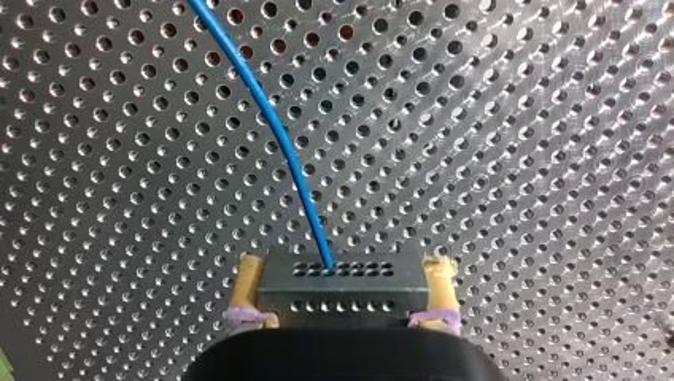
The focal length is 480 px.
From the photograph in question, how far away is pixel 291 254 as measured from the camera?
0.410ft

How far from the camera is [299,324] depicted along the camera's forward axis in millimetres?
115

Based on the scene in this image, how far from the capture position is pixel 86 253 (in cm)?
35.2

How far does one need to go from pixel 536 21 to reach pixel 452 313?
8.69 inches

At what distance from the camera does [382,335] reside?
0.085 meters

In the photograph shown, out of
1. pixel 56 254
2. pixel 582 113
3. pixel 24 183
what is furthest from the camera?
pixel 56 254

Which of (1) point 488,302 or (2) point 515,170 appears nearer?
(2) point 515,170

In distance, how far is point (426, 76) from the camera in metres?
0.287

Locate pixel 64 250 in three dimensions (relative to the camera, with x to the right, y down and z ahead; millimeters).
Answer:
(-202, 34, 354)

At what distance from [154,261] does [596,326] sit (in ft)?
1.129

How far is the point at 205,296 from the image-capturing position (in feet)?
1.210

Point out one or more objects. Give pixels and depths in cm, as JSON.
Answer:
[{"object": "grey connector", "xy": [342, 281], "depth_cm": 11.4}]

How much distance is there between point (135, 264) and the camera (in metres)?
0.355

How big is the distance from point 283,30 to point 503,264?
22.4 cm

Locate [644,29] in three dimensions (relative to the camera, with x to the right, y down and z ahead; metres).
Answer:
(0.174, -0.100, 0.273)

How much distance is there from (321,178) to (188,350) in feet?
0.634

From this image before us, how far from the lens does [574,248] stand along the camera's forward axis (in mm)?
343

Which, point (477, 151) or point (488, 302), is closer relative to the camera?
point (477, 151)
